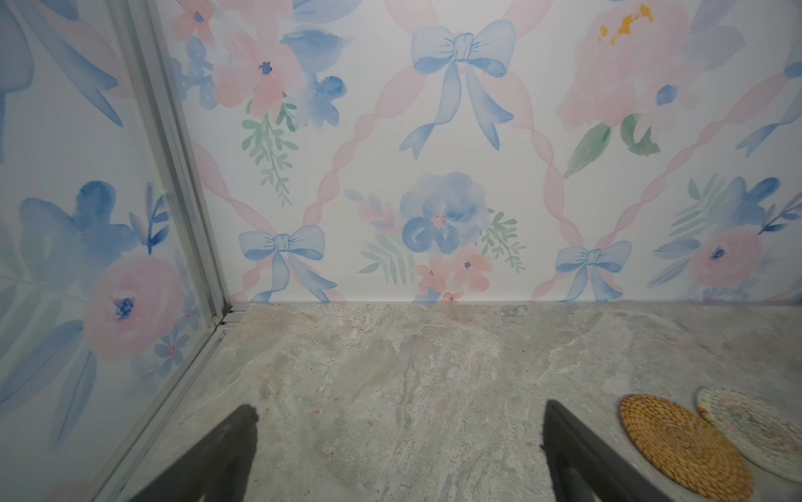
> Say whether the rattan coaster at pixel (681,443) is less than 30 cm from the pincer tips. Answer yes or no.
No
